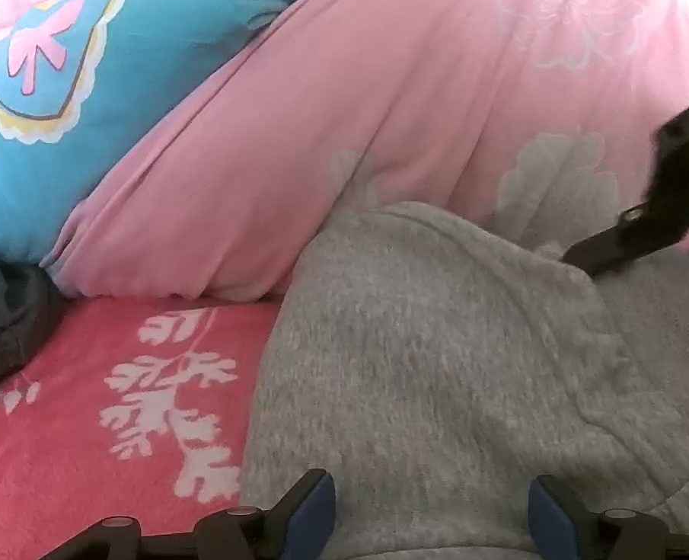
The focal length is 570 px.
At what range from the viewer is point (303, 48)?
0.903 ft

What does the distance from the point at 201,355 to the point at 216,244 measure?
2.43 inches

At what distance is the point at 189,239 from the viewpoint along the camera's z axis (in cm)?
31.2

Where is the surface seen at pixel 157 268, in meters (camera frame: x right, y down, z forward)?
(-0.114, -0.009, 0.333)

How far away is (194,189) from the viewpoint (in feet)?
0.961

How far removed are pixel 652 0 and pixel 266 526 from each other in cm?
44.1

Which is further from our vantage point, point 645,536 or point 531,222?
point 531,222

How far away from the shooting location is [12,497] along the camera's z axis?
0.645 feet

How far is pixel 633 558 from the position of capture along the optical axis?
7.1 cm

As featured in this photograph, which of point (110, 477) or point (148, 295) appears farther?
point (148, 295)

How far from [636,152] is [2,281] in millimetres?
402

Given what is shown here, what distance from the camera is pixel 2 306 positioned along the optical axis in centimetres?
30.1

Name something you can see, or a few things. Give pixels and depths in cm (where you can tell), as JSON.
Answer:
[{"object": "grey sweatshirt", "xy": [430, 388]}, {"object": "red bed cover", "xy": [11, 479], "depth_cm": 20.7}, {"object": "pink quilt", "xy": [430, 106], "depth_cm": 28.7}]

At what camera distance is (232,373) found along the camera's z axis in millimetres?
276

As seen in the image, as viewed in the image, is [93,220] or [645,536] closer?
[645,536]

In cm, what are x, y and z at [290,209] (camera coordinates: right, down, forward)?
(-2.9, -3.7, 29.9)

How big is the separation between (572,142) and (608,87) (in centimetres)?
5.0

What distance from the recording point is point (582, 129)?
0.991ft
